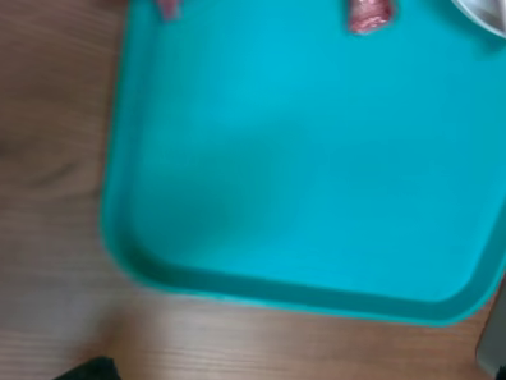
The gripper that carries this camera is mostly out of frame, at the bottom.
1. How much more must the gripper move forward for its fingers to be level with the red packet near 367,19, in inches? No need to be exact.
8 inches
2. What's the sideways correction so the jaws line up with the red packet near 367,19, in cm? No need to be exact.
4 centimetres to the right
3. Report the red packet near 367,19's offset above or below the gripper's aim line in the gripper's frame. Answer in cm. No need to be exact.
8 centimetres up
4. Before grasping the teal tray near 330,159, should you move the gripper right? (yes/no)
yes
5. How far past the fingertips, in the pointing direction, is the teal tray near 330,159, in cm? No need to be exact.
20 centimetres
